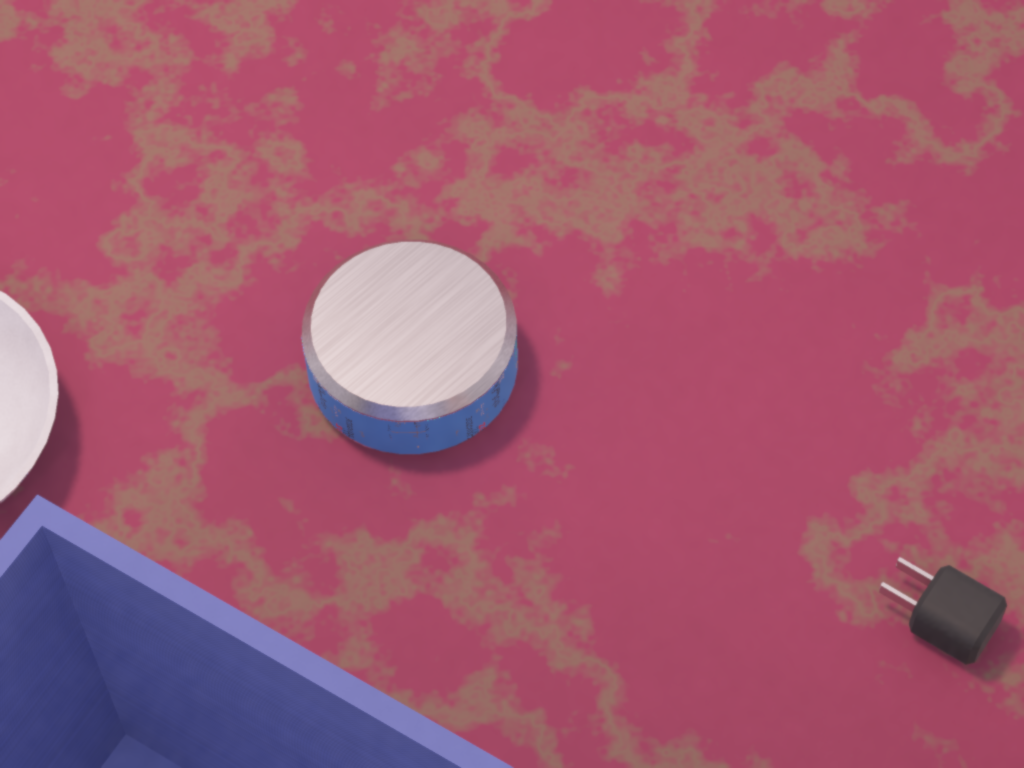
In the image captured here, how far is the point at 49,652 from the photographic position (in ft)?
2.516

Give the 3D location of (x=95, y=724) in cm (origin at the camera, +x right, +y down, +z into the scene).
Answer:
(-14.9, 12.2, 83.1)

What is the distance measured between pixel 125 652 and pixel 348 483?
16.3 centimetres

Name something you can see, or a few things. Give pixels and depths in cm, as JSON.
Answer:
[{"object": "charger", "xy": [951, 610], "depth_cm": 86.1}]

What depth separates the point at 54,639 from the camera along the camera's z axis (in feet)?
2.512

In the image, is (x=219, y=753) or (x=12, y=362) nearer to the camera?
(x=219, y=753)

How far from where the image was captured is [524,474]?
919 millimetres

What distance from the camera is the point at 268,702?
0.731m

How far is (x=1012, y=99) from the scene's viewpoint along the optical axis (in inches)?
39.83

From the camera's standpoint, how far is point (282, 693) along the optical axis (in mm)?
716

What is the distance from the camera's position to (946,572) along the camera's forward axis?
2.851 feet

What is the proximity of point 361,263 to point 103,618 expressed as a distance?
223 mm

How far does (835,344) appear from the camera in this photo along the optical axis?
94.8cm

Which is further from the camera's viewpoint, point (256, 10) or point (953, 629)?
point (256, 10)

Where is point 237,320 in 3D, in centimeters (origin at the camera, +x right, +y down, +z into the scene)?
(-11.3, -2.6, 95.8)

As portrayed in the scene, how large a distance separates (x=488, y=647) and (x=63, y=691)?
6.66 inches

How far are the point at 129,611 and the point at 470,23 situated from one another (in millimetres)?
393
